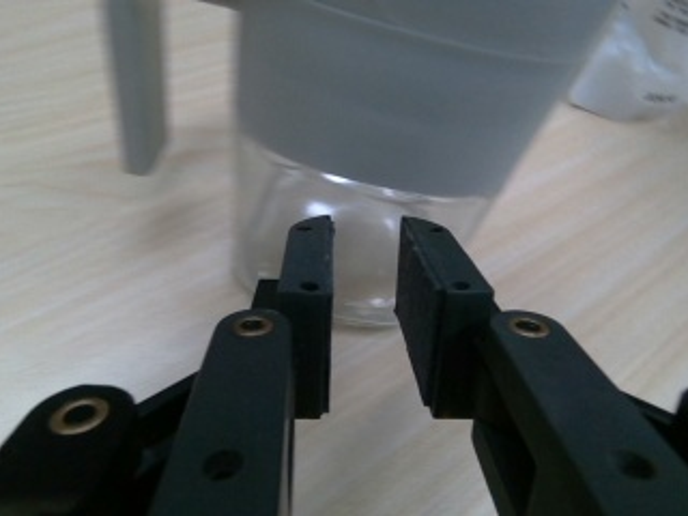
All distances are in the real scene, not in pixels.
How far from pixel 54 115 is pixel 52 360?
113 mm

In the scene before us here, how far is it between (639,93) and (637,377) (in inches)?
6.65

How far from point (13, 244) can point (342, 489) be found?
0.434 ft

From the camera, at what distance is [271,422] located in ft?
0.182

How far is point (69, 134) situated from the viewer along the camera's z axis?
18.7 centimetres

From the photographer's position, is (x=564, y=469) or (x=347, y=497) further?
(x=347, y=497)

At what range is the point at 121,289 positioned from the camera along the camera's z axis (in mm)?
151

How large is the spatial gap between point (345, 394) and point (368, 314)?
0.092 feet

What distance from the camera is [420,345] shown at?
0.091 meters

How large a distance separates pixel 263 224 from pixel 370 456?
0.288 ft

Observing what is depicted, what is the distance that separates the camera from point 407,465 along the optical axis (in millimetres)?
135

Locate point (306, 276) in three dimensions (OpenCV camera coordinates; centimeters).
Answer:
(-0.7, 0.3, 8.6)

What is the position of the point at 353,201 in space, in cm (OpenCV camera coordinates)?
(0.4, -2.1, 17.7)

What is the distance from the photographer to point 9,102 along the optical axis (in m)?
0.192

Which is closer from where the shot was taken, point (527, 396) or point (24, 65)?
point (527, 396)

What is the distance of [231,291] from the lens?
0.519 feet

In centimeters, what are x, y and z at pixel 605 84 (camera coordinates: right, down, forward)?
(14.3, -9.5, 25.7)

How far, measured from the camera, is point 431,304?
84mm

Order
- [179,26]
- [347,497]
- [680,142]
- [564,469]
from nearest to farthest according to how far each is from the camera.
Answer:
[564,469] < [347,497] < [179,26] < [680,142]

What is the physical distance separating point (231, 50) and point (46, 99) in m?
0.092

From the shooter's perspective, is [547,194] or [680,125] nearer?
[547,194]

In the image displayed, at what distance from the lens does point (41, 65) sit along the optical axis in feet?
0.686

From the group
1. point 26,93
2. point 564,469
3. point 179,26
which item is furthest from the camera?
point 179,26
